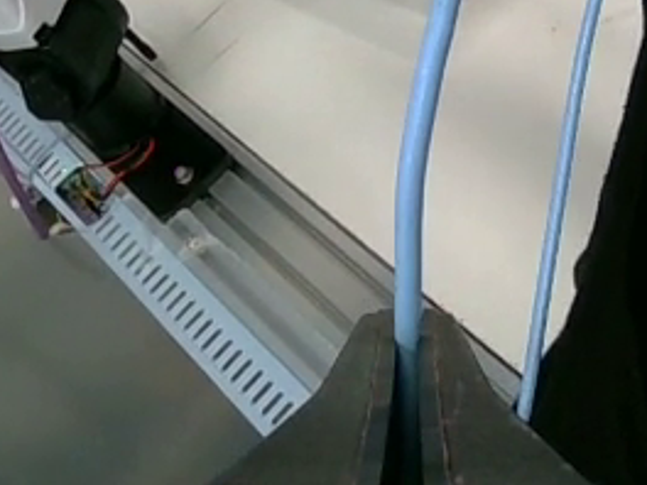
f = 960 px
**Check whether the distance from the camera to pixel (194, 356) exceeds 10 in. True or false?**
True.

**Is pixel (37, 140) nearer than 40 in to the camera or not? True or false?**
True.

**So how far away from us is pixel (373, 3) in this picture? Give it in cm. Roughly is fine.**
73 cm.

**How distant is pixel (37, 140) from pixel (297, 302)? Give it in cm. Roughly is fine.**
30 cm.

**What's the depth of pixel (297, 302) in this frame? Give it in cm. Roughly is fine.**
63 cm.

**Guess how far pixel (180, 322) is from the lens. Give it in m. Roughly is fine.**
0.66 m.

